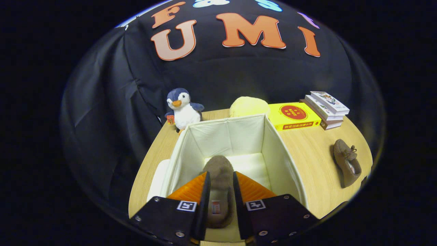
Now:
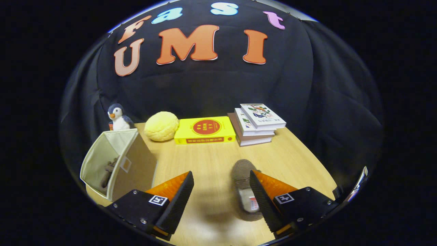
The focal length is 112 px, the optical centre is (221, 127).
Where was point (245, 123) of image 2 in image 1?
[324, 109]
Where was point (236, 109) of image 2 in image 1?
[308, 96]
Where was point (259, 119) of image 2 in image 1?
[334, 106]
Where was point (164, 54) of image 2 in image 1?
[231, 37]
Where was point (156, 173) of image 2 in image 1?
hidden
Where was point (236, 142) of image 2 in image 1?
[320, 126]
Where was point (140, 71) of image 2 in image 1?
[197, 54]
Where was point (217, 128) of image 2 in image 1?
[304, 113]
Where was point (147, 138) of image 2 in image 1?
hidden
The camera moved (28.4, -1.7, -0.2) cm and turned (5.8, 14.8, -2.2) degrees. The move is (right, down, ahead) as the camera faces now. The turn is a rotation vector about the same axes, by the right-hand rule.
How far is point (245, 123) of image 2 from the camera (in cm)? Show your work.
Match in image 1: (324, 109)
Lens distortion: too large to triangulate
Depth by eye ≈ 47.9 cm
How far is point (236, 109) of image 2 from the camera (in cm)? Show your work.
Match in image 1: (308, 96)
Lens distortion: too large to triangulate
Depth by eye ≈ 62.5 cm
